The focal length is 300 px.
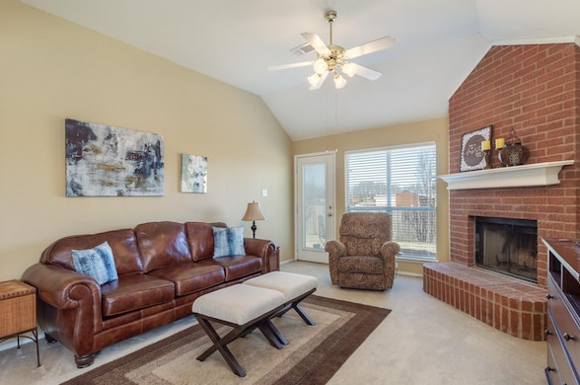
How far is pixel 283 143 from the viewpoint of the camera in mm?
5778

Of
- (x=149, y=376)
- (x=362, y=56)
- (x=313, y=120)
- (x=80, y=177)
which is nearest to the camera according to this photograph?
(x=149, y=376)

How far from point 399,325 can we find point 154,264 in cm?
257

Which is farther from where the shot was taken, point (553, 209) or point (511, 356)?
point (553, 209)

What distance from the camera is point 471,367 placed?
82.7 inches

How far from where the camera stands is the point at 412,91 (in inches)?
165

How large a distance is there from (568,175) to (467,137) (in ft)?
4.20

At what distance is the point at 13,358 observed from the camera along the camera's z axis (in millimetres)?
2328

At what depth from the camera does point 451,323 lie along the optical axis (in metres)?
2.84

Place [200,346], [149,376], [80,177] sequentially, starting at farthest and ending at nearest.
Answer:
1. [80,177]
2. [200,346]
3. [149,376]

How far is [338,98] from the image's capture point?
475cm

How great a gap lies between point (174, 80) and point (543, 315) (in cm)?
460

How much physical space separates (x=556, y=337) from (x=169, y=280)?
2.85 m

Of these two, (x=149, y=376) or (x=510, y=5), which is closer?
(x=149, y=376)

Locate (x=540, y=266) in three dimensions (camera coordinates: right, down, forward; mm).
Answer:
(2388, 701, 2835)

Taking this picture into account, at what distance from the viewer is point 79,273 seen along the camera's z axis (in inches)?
92.0

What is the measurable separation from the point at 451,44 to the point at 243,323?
3.66m

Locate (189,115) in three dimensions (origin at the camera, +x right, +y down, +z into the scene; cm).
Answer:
(-135, -103, 409)

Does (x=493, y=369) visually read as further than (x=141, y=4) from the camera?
No

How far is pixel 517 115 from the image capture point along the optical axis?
3089 mm

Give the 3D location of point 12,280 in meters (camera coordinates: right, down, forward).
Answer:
(-2.27, 0.72, 2.47)

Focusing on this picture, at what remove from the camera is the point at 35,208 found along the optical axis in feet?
8.88

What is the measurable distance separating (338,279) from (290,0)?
3184 millimetres
